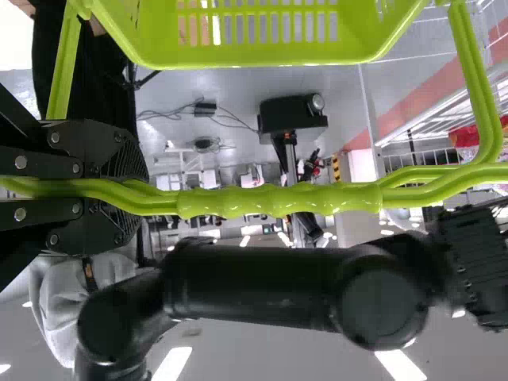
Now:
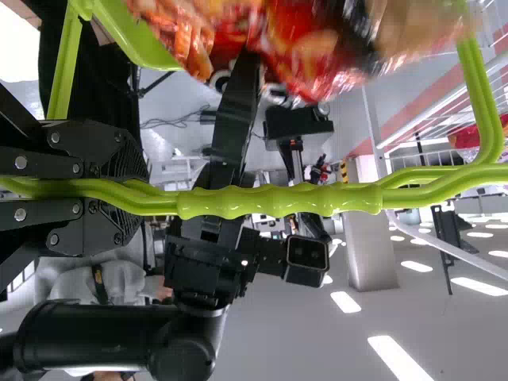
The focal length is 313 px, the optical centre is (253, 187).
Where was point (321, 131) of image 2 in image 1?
[316, 125]
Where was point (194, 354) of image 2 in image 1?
moved
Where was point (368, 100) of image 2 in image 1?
[367, 98]
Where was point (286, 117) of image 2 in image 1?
[280, 111]
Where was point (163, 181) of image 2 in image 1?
[155, 173]
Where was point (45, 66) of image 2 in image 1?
[40, 56]
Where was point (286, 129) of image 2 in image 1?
[281, 123]
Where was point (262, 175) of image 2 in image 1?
[254, 168]
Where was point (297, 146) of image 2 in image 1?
[291, 140]
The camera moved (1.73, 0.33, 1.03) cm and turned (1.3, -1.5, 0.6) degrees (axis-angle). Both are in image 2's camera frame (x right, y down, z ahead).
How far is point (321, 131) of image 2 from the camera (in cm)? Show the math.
In image 1: (316, 125)
Lens distortion: small
Corrected for the turn = (316, 125) rotated by (-1.3, 1.5, -0.6) degrees = (324, 131)
Disparity in x = 324 - 321 = 3 px, too small to triangulate
Depth by eye ≈ 264.8 cm
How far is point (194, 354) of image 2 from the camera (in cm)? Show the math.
In image 1: it moved, so can't triangulate
Depth by eye ≈ 33.4 cm
